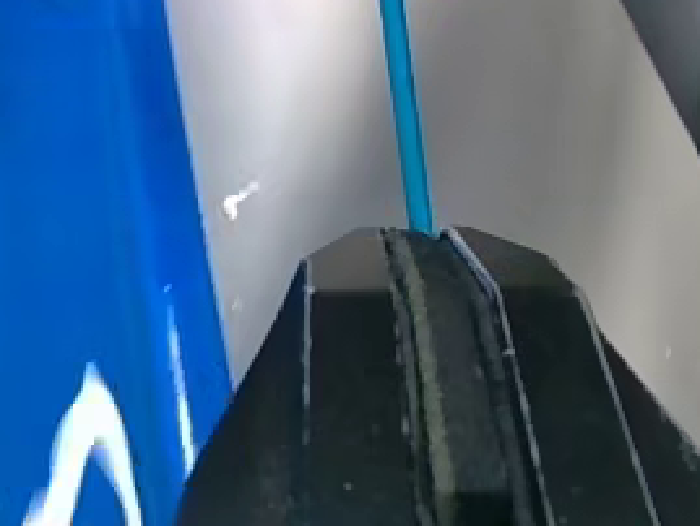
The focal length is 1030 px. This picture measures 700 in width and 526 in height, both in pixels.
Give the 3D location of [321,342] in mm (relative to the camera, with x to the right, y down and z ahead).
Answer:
(-2, 5, 69)

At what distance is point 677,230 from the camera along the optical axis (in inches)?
10.43

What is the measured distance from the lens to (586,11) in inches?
12.00

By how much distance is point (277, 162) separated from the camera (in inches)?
9.68

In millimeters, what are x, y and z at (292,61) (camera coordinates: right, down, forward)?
(-15, -52, 266)

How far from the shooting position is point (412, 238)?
0.268 feet

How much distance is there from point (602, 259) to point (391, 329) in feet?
0.655

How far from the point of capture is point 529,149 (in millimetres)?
274

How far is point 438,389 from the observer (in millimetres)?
66

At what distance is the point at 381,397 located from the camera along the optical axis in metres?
0.065

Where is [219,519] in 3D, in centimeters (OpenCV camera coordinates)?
(-0.8, 1.5, 6.0)

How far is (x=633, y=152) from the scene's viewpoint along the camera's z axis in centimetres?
27.6

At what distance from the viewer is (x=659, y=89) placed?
0.289m
